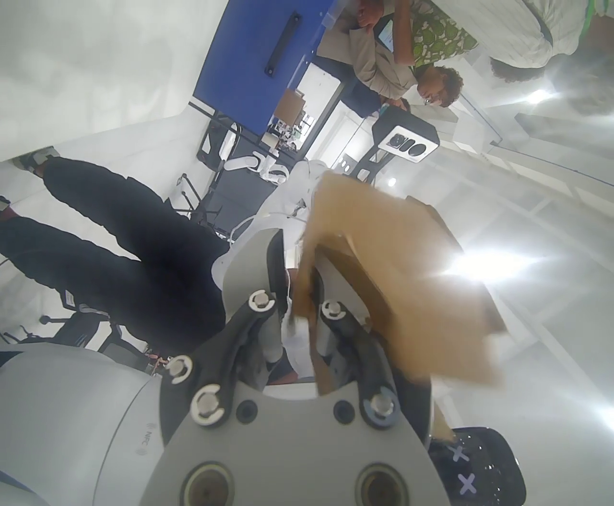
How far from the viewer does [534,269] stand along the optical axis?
424.1 cm

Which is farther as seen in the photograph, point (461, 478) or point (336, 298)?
point (461, 478)

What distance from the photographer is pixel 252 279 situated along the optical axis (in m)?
0.109

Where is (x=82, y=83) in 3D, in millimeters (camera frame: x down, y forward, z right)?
(-165, 202, -211)

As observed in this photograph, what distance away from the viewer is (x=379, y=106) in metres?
1.888

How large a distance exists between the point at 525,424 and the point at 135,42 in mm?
4942

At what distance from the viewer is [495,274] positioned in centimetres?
482.4

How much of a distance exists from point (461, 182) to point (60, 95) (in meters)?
7.156

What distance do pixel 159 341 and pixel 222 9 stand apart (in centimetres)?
82.5

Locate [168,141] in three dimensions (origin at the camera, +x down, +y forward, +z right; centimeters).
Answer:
(-101.5, 203.9, -118.9)

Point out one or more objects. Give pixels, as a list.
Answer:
- cardboard wall (399, 269)

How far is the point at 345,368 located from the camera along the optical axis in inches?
3.05

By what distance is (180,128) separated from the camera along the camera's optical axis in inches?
83.55

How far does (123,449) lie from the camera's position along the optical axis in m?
0.269

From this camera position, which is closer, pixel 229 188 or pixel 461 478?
pixel 461 478

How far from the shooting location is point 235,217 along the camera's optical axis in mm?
3828

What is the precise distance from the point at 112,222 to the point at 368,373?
3.013 ft

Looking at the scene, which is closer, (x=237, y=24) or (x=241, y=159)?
(x=237, y=24)
